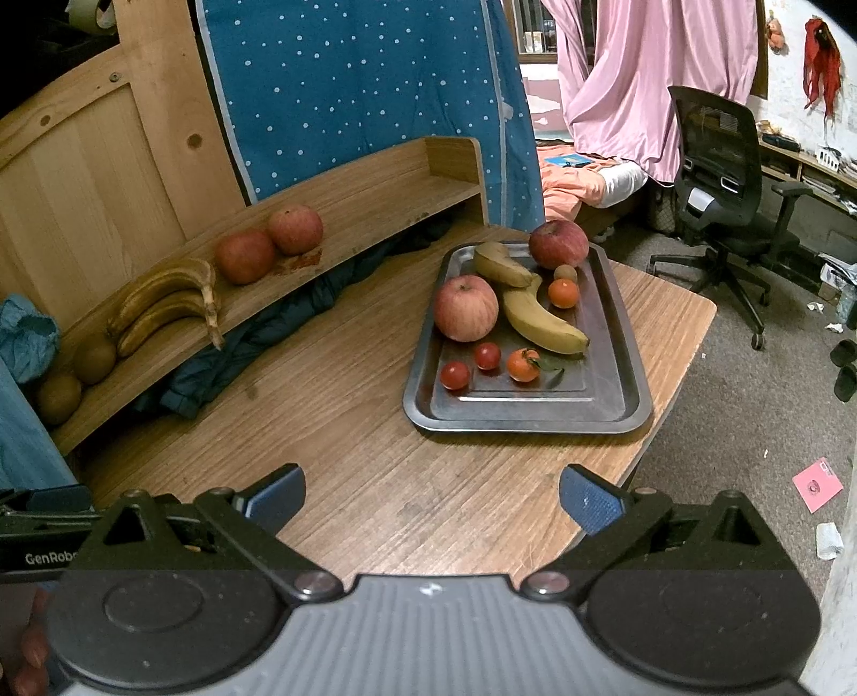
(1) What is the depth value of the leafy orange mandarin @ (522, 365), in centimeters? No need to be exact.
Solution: About 32 cm.
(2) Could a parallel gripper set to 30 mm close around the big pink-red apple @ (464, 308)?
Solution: No.
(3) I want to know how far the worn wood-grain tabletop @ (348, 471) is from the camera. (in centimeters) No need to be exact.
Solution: About 30 cm.
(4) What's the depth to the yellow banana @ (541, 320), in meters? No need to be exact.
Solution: About 0.35 m.
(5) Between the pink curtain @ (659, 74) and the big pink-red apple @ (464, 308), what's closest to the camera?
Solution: The big pink-red apple.
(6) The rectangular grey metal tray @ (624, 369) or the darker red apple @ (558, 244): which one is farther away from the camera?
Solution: The darker red apple.
